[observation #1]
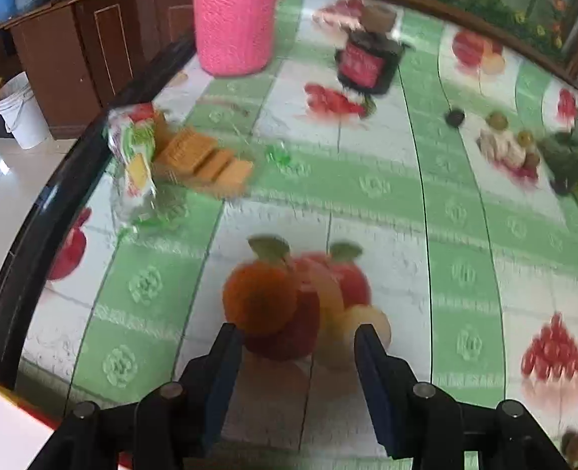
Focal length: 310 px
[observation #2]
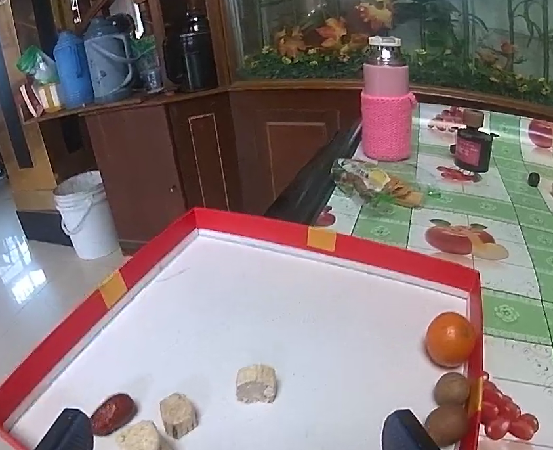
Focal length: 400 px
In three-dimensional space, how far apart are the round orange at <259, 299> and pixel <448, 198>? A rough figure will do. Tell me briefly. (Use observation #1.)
About 162 mm.

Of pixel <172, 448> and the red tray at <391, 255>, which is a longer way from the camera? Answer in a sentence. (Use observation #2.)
It would be the red tray at <391, 255>.

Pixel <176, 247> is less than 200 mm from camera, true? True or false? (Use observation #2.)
false

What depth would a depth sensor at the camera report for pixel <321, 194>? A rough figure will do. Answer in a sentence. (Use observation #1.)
The depth is 203 mm.

